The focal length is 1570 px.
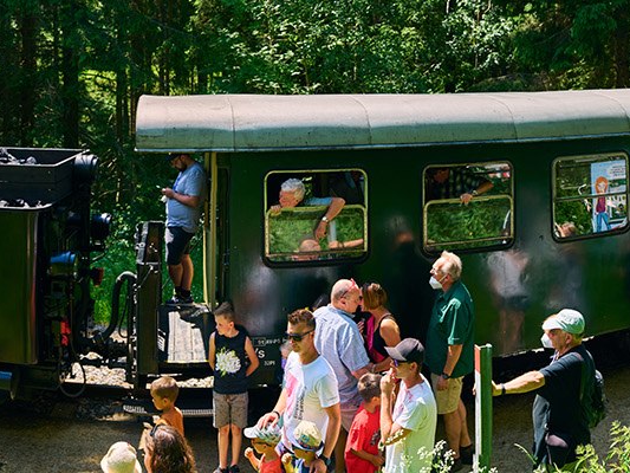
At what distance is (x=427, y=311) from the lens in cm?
1079

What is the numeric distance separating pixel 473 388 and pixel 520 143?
1.73 metres

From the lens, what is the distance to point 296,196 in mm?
10219

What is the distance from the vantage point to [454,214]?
35.6 ft

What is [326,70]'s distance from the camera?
2440 centimetres

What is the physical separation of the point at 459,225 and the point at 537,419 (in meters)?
2.78

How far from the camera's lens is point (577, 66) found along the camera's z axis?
26708 millimetres

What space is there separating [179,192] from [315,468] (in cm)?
303

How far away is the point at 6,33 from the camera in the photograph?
84.2 ft

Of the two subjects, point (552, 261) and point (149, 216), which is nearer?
point (552, 261)

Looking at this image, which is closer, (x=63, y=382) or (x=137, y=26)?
(x=63, y=382)

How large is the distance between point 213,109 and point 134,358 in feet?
6.12

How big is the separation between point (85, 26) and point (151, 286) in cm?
1574

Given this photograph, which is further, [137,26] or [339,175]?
[137,26]

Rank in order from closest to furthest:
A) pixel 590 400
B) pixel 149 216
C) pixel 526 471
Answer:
pixel 590 400
pixel 526 471
pixel 149 216

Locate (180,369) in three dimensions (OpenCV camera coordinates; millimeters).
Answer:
(-962, 949, 11199)

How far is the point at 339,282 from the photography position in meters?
9.48

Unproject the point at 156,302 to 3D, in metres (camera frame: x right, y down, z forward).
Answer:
(-1.06, 0.44, 10.45)

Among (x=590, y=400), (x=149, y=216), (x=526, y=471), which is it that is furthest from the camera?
(x=149, y=216)

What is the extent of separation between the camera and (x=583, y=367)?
8.20 m

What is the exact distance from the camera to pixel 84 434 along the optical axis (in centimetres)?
1120

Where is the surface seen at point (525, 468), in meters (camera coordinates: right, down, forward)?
(1.36, 1.50, 10.26)

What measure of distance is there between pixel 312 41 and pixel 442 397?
15.3 metres
